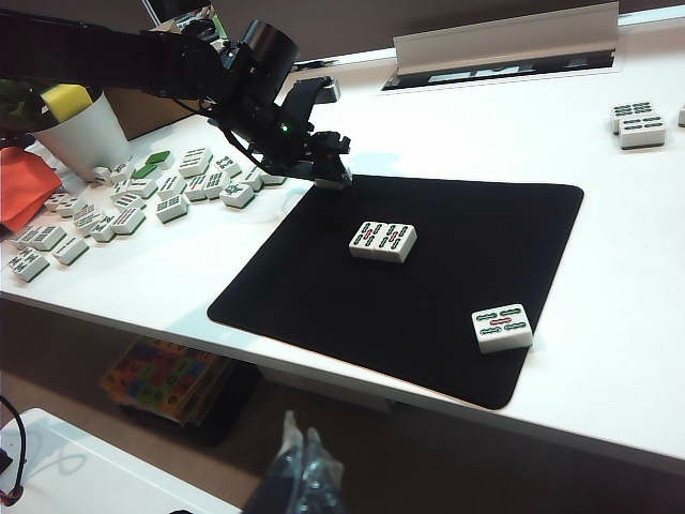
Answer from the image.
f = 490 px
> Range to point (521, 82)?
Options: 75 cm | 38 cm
75 cm
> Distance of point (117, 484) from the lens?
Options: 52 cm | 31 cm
52 cm
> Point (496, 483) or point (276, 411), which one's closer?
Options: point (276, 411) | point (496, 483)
point (496, 483)
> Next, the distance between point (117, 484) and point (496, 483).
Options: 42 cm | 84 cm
84 cm
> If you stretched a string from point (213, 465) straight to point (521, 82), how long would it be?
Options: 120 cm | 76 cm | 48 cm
120 cm
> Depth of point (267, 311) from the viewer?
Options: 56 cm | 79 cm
56 cm
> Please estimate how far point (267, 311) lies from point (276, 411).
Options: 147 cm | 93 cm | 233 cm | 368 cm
93 cm
